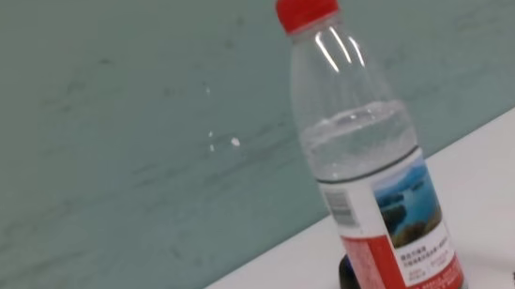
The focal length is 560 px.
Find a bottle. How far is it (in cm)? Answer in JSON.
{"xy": [357, 138], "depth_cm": 30.1}
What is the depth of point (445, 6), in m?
0.702
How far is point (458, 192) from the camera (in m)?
0.580
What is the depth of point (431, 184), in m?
0.325
